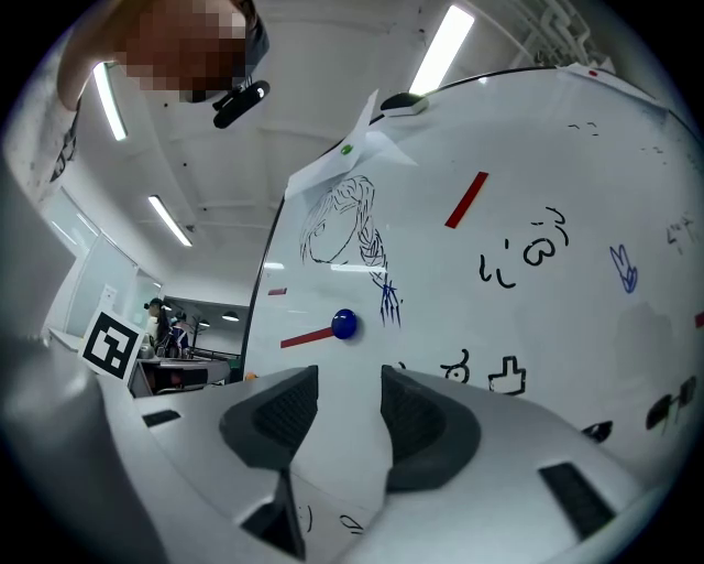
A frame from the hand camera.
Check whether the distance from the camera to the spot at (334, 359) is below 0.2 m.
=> Yes.
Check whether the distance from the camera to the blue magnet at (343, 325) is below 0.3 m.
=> Yes.
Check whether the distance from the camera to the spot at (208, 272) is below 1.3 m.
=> No.
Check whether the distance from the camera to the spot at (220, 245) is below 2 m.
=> No.
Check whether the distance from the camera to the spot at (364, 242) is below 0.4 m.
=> Yes.
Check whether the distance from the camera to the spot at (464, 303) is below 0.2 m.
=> Yes.
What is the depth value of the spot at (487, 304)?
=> Roughly 0.097 m.
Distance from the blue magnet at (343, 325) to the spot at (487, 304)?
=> Roughly 0.119 m.
